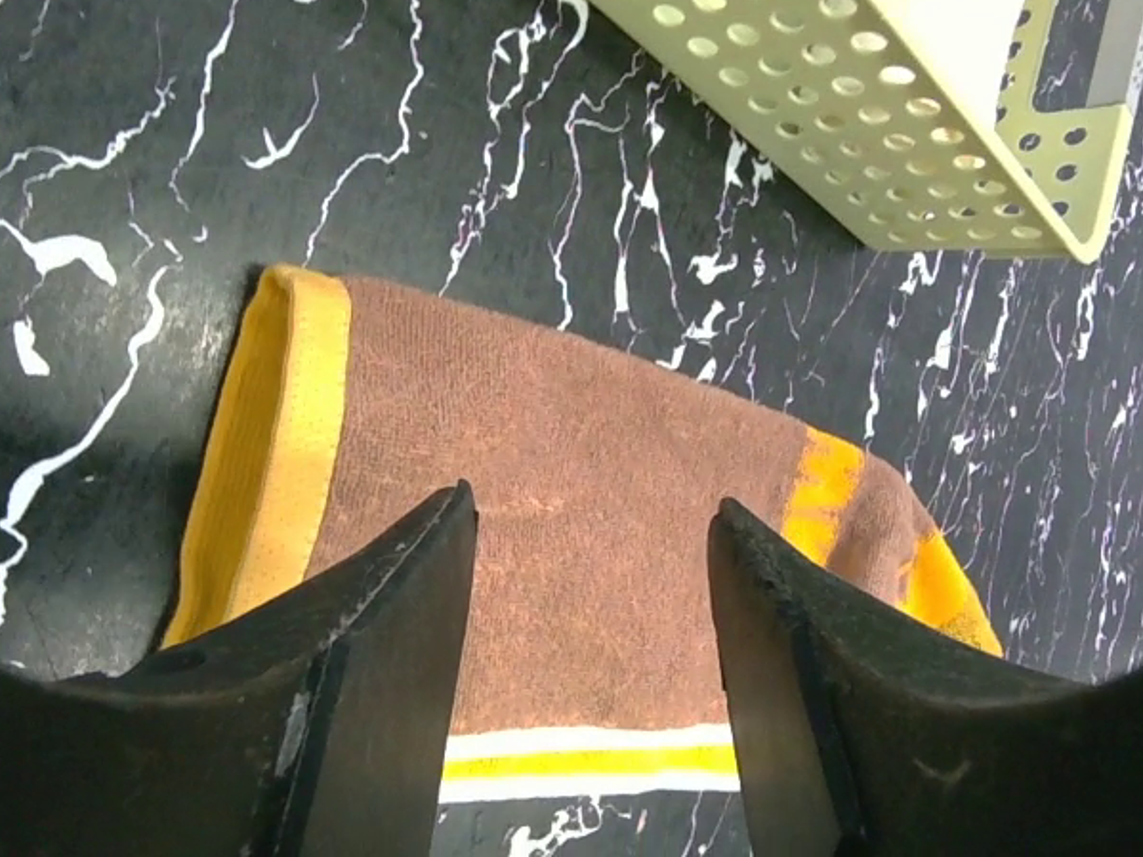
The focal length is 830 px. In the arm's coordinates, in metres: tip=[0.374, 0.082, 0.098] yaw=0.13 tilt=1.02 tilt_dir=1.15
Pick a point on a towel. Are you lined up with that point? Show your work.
Towel: at (395, 394)
Going straight down, the gripper lands at: (404, 470)
Gap right in the picture ≈ -0.002 m
Gap up in the picture ≈ 0.019 m
Picture right, in the arm's axes = (cos(yaw), sin(yaw)) = (cos(0.13), sin(0.13)) = (0.992, 0.130)
Picture up, in the arm's axes = (-sin(yaw), cos(yaw)) = (-0.130, 0.992)
Move = gap right * picture right + gap up * picture up = -0.002 * (0.992, 0.130) + 0.019 * (-0.130, 0.992) = (-0.004, 0.019) m
New position = tip + move = (0.374, 0.082) + (-0.004, 0.019) = (0.370, 0.101) m
Distance to move = sqrt((-0.004)^2 + 0.019^2) = 0.019 m
Lined up (within 0.02 m)? 0.019 < 0.02, so yes
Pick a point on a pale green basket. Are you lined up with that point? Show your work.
Pale green basket: at (756, 16)
Going straight down, the gripper lands at: (404, 470)
Gap right in the picture ≈ 0.081 m
Gap up in the picture ≈ 0.118 m
Picture right, in the arm's axes = (cos(yaw), sin(yaw)) = (cos(0.13), sin(0.13)) = (0.992, 0.130)
Picture up, in the arm's axes = (-sin(yaw), cos(yaw)) = (-0.130, 0.992)
Move = gap right * picture right + gap up * picture up = 0.081 * (0.992, 0.130) + 0.118 * (-0.130, 0.992) = (0.065, 0.128) m
New position = tip + move = (0.374, 0.082) + (0.065, 0.128) = (0.439, 0.210) m
Distance to move = sqrt(0.065^2 + 0.128^2) = 0.144 m
Lined up (within 0.02 m)? 0.144 >= 0.02, so no
